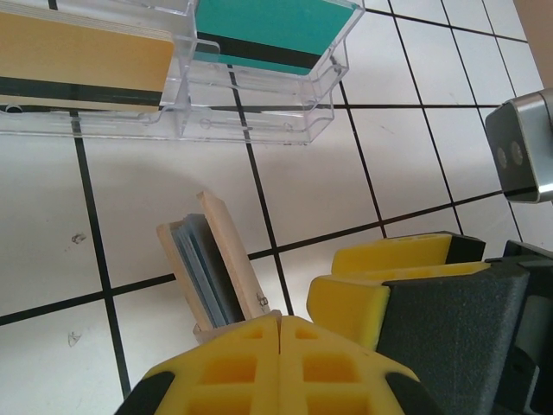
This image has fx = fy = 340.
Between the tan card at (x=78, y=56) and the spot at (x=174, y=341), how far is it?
~14.5 cm

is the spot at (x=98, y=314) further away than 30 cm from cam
no

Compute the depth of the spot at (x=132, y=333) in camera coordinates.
~17.2 cm

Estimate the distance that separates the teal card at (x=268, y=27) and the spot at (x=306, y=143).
~8.8 cm

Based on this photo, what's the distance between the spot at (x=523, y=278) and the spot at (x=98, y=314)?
~17.5 cm

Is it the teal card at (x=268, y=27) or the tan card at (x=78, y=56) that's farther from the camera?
the teal card

